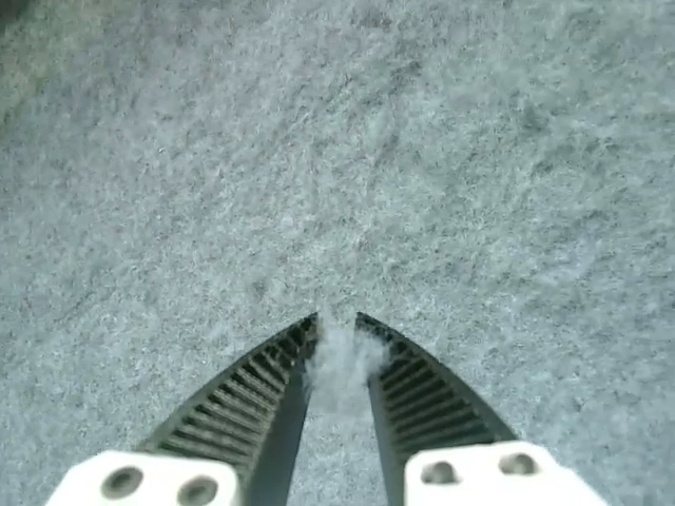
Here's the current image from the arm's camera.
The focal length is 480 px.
Input: How far into the scene is the spot at pixel (36, 310), counting from the camera?
a. 28.4 cm b. 55.7 cm c. 108.9 cm d. 14.5 cm
Output: a
Input: Give me the direct distance from the spot at pixel (36, 310) to the spot at pixel (231, 436).
a. 36.6 cm b. 75.7 cm c. 25.4 cm d. 52.6 cm
Output: c
Input: Estimate the true distance between the spot at pixel (168, 283) and the spot at pixel (653, 108).
a. 40.6 cm b. 8.4 cm c. 24.0 cm d. 14.2 cm
Output: c
Input: How far does the camera sit from the spot at pixel (168, 283)?
a. 15.0 cm b. 25.7 cm c. 44.1 cm
Output: b
Input: Looking at this photo, would you say the spot at pixel (148, 475) is nearer to the camera than the spot at pixel (101, 140)?
a. No b. Yes
Output: b
